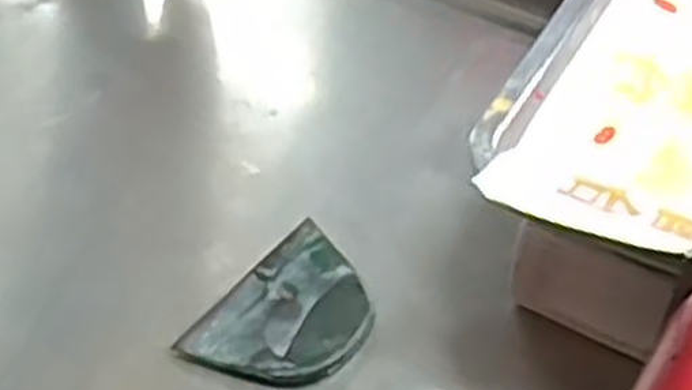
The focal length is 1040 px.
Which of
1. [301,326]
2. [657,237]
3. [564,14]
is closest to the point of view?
[657,237]

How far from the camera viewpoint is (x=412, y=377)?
41.1 cm

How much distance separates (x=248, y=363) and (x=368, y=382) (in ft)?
0.16

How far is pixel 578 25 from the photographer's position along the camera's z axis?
18.28 inches

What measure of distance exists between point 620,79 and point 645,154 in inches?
1.69

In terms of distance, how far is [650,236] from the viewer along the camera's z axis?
37.9cm

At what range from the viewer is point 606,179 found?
1.345 feet

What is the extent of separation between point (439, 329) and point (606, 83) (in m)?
0.13

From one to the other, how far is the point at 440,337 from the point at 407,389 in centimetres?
2.6

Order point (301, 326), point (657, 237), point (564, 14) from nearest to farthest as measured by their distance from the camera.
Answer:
point (657, 237), point (301, 326), point (564, 14)

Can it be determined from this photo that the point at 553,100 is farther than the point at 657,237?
Yes

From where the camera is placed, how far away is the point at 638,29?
0.47 m

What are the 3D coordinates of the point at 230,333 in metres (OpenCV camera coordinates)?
(-0.046, 0.056, 0.416)

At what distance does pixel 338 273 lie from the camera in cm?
43.7

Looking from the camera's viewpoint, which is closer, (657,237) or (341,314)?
(657,237)

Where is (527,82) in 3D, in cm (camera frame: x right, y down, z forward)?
(7.4, -4.5, 42.8)

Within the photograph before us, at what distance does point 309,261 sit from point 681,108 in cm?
16.8

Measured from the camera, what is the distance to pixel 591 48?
0.46m

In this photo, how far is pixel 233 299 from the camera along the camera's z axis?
0.43 metres

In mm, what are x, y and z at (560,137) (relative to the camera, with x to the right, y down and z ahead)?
(85, -23, 420)

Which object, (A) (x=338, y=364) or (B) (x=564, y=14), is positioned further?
(B) (x=564, y=14)

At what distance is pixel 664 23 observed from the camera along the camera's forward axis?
0.48 metres
